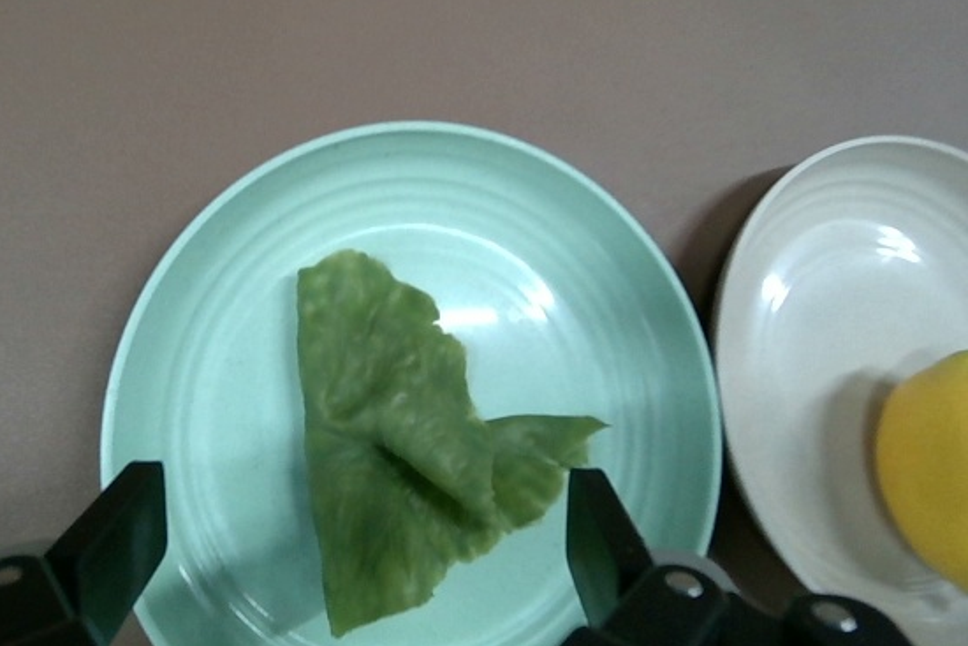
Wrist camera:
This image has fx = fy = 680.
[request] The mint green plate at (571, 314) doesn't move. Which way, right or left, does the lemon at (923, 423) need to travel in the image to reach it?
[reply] left
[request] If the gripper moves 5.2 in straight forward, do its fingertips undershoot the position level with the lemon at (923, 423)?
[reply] no
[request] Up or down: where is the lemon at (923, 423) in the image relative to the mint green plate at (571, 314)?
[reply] down
